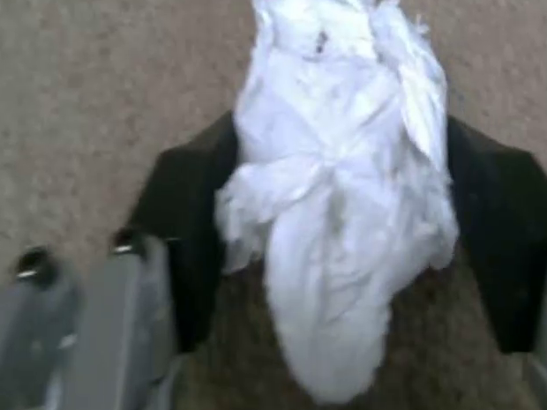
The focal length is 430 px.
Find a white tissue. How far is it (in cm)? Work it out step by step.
Pixel: (335, 193)
Opposite edges: (240, 164), (450, 200)
Size in pixels = √((450 - 240)² + (200 - 164)²) = 213 px
Physical size ≈ 5.6 cm
Depth = focal length × physical size / size in pixels = 430 × 5.6 / 213 = 11.3 cm
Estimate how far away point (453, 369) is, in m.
0.12
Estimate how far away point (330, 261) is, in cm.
9.8
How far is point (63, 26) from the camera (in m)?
0.15
